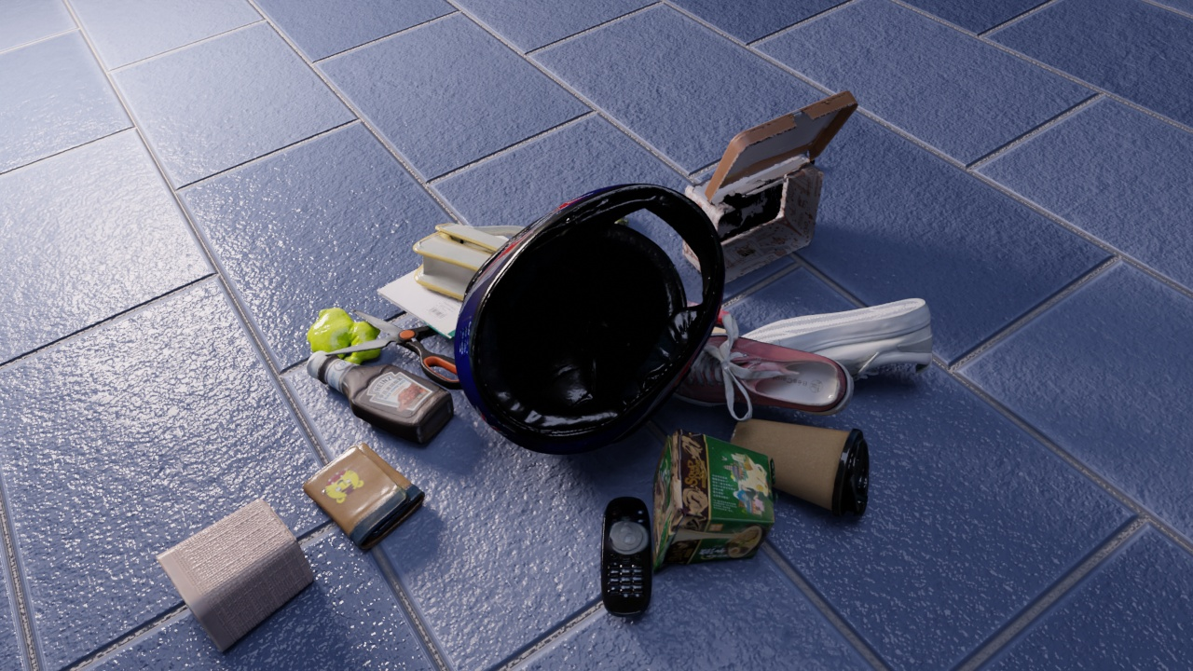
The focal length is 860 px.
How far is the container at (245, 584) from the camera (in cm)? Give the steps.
Edges: (187, 606), (293, 534)
Real span parallel to the image plane: about 12.8 cm
Apparent span = sqrt((293 - 187)^2 + (606 - 534)^2) = 128 px
Distance = focal length * real span / apparent span = 860 * 12.8 / 128 = 86.0 cm
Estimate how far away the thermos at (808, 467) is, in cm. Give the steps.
Edges: (731, 442), (869, 456)
Real span parallel to the image plane: about 14.7 cm
Apparent span = sqrt((869 - 731)^2 + (456 - 442)^2) = 139 px
Distance = focal length * real span / apparent span = 860 * 14.7 / 139 = 90.9 cm
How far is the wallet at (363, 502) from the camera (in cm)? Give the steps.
Edges: (332, 460), (396, 526)
Real span parallel to the image plane: about 10.2 cm
Apparent span = sqrt((396 - 332)^2 + (526 - 460)^2) = 92 px
Distance = focal length * real span / apparent span = 860 * 10.2 / 92 = 95.3 cm
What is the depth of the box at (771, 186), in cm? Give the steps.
Edges: (686, 187), (857, 106)
Real span parallel to the image plane: about 24.2 cm
Apparent span = sqrt((857 - 686)^2 + (187 - 106)^2) = 189 px
Distance = focal length * real span / apparent span = 860 * 24.2 / 189 = 110.1 cm
